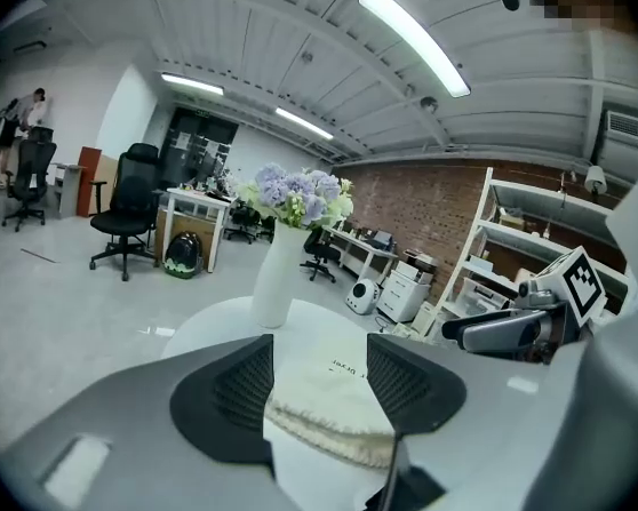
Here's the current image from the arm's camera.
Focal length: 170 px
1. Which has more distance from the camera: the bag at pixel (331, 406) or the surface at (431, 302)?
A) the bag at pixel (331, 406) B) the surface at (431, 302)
B)
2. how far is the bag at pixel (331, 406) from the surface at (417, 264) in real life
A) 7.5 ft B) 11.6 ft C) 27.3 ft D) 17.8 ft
A)
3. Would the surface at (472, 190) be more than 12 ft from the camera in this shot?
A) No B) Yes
A)
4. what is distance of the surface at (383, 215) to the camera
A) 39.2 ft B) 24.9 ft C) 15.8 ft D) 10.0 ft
D)
